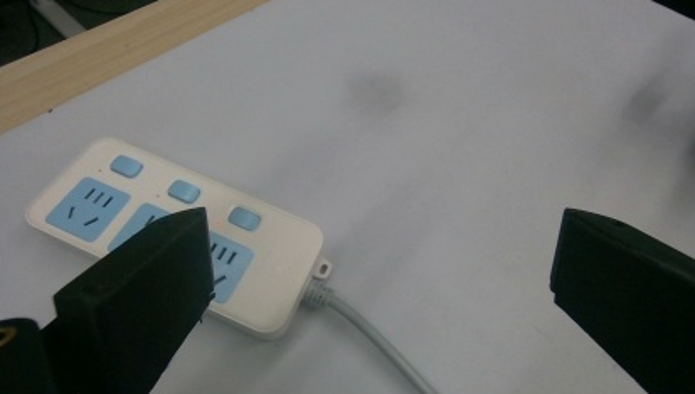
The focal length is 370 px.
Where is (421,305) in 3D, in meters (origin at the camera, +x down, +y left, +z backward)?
(0.071, -0.048, -0.238)

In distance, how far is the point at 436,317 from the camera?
23.6 centimetres

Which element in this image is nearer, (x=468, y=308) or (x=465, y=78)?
(x=468, y=308)

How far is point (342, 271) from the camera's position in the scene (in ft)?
0.799

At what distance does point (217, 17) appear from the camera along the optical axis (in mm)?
379

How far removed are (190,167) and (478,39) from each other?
309mm

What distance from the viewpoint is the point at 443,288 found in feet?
0.805

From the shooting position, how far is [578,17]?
16.40 inches

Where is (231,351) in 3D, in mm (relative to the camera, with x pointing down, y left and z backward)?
(90, 68, -213)

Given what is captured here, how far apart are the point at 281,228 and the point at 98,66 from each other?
0.846 feet

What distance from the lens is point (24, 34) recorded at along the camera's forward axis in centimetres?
124.4

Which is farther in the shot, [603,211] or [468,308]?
[603,211]

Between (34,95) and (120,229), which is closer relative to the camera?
(120,229)

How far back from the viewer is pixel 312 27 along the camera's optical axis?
1.172ft

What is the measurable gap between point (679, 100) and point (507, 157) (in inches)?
8.62

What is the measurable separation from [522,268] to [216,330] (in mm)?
209

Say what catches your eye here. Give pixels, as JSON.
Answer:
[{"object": "cord", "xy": [374, 337]}]

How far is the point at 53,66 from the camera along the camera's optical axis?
327 millimetres
